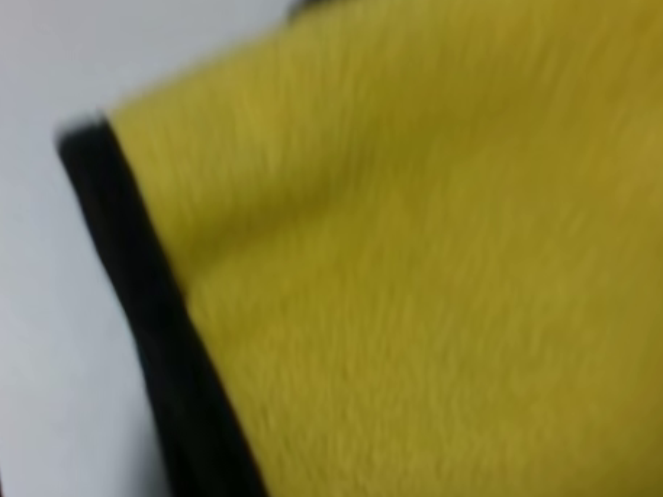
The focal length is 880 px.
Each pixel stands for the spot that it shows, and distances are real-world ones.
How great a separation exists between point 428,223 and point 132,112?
60 millimetres

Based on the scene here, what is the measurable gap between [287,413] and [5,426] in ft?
0.181

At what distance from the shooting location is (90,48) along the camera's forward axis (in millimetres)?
176

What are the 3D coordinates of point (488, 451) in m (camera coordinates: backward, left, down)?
(-0.162, -0.029, 0.037)

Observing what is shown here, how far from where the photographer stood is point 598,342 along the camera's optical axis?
0.166 meters

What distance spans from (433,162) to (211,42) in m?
0.050

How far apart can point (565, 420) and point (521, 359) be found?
1.3 cm

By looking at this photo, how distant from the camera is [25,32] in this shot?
0.176m

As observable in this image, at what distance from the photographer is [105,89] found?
0.576 feet

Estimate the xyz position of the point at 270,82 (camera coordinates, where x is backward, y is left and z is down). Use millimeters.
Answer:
(-168, 12, -32)

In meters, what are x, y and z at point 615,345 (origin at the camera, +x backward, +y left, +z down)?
(-0.166, -0.053, 0.018)

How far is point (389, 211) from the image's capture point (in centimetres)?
17.1

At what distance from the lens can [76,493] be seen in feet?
0.552

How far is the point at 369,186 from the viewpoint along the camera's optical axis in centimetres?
17.1

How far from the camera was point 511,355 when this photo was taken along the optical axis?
0.166 metres

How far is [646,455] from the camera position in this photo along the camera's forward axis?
16.3 centimetres

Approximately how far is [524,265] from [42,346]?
94 mm
